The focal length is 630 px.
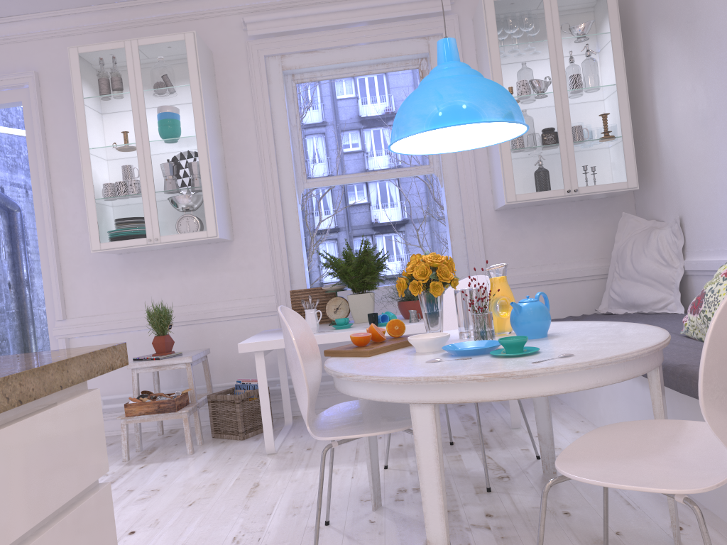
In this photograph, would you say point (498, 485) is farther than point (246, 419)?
No

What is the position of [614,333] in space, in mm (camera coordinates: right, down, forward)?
(829, 201, 2080)

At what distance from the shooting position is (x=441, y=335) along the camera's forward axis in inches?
86.9

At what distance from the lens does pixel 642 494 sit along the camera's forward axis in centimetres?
230

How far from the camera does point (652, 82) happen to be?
12.4ft

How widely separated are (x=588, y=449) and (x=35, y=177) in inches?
166

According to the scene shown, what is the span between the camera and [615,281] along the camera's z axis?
3.99 metres

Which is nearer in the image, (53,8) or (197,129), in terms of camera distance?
(197,129)

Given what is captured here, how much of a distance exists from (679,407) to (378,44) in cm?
311

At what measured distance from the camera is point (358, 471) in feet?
9.63

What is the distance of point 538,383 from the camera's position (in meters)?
1.63

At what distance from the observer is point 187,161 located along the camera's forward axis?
13.0 feet

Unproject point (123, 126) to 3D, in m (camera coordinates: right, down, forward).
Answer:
(-1.51, -0.92, 3.96)

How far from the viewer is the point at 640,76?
155 inches

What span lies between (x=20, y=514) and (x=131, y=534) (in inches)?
72.9

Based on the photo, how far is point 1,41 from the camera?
438 cm

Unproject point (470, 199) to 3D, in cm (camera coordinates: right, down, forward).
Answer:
(73, -50, 428)

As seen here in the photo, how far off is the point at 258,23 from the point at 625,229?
9.14 feet

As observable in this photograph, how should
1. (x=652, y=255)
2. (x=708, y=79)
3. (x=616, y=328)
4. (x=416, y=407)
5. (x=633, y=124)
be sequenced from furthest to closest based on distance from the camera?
(x=633, y=124) > (x=652, y=255) > (x=708, y=79) > (x=616, y=328) > (x=416, y=407)

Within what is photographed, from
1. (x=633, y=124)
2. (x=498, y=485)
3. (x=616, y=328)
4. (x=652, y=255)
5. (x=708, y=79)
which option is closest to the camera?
(x=616, y=328)

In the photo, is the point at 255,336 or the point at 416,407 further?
the point at 255,336

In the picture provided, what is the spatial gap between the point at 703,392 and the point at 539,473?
5.23ft

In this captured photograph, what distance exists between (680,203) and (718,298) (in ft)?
4.54
